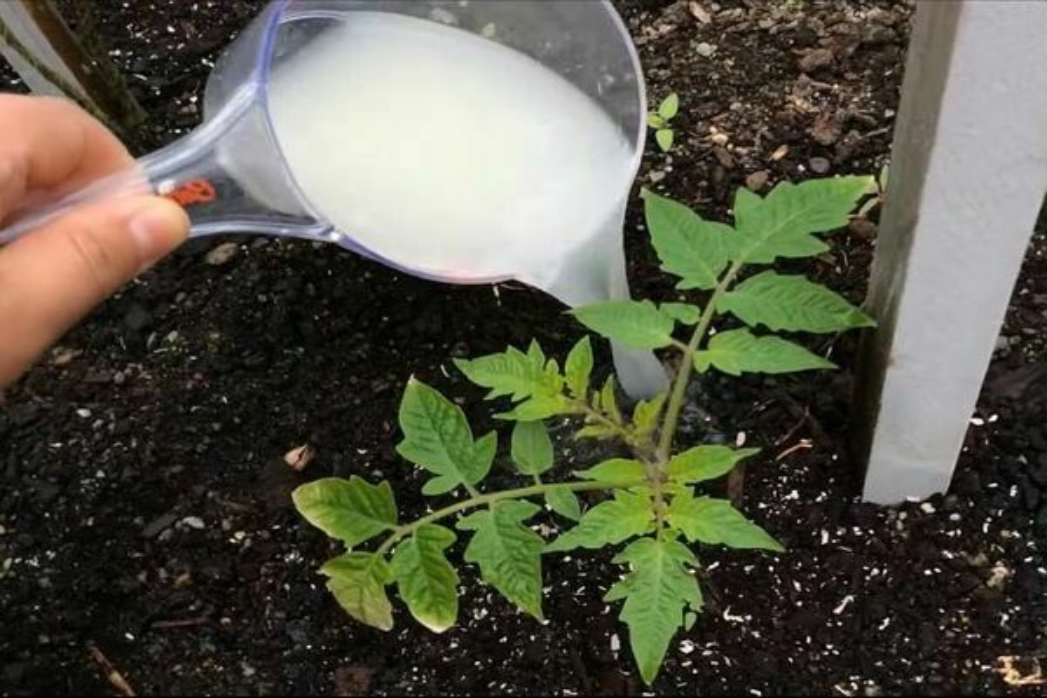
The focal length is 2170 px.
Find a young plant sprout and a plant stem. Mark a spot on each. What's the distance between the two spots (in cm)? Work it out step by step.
Young plant sprout: pixel (639, 480), depth ~ 83.8 cm
Plant stem: pixel (498, 498), depth ~ 84.5 cm
Gap across the image ~ 5.5 cm
Depth gap = 84.5 - 83.8 = 0.7 cm
Straight-line distance = sqrt(gap across the image**2 + depth gap**2) = sqrt(5.5**2 + 0.7**2) = 5.5 cm
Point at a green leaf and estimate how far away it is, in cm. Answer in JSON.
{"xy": [791, 304], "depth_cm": 81.9}
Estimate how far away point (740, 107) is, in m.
1.06
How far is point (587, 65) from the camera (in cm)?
89.5
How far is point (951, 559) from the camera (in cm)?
91.5
